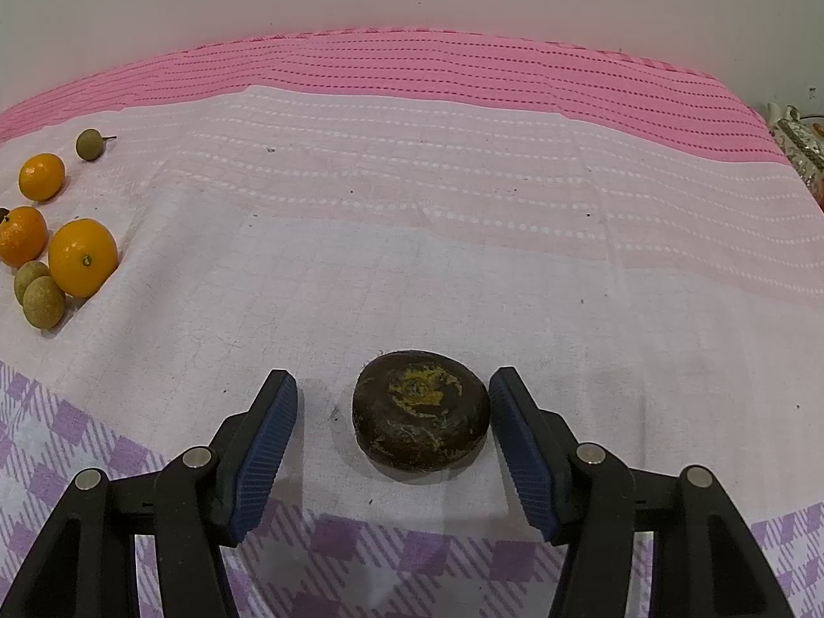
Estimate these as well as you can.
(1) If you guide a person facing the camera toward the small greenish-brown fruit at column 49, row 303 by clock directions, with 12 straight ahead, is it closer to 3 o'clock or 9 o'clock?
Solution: 3 o'clock
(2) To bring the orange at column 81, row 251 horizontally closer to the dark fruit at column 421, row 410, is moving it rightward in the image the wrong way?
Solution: no
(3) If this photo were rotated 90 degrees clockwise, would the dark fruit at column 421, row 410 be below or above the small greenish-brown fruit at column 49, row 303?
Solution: below
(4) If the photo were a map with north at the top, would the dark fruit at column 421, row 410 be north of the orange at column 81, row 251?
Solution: no
